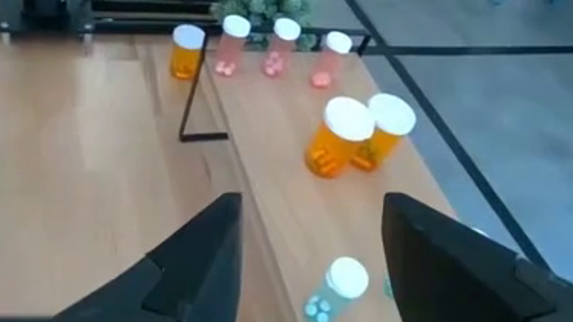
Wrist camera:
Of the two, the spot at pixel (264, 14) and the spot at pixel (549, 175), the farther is the spot at pixel (549, 175).
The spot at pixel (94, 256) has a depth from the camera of 0.50 meters.
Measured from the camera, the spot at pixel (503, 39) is 2.98 meters away.
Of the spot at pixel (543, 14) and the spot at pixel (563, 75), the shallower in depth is the spot at pixel (563, 75).
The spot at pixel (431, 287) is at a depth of 0.08 meters.
